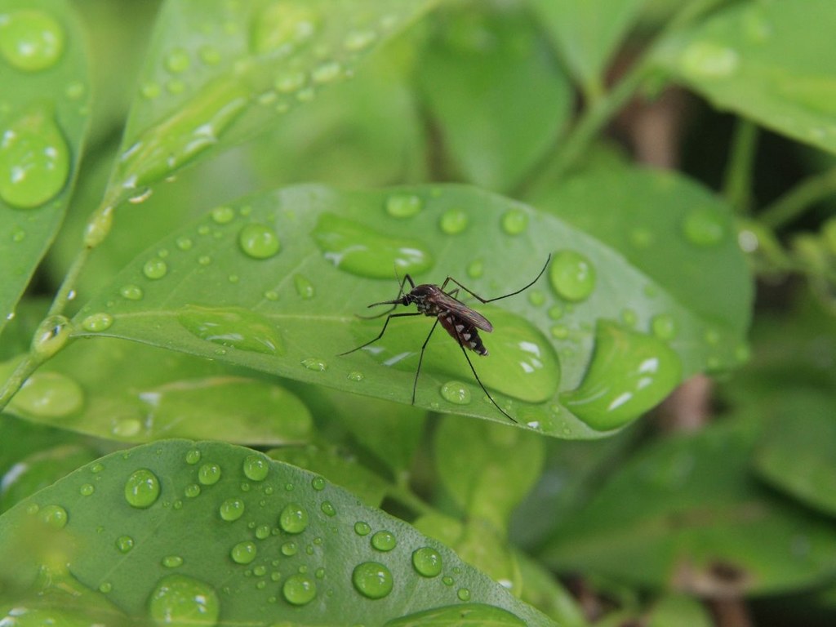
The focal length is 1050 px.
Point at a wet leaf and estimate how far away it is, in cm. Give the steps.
Location: (341, 266)
Edge pixels: (120, 276), (737, 336)
Span in pixels = sqrt((737 - 120)^2 + (336 - 276)^2) = 620 px
True span ≈ 3.2 cm
Depth = focal length * true span / span in pixels = 1050 * 3.2 / 620 = 5.4 cm
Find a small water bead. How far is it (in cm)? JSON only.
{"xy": [571, 276], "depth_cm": 5.5}
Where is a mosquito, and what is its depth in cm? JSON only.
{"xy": [447, 317], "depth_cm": 5.8}
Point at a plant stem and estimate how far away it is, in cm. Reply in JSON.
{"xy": [740, 166], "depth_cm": 8.1}
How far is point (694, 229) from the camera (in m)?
0.067
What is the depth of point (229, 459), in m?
0.048
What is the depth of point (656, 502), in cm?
7.3
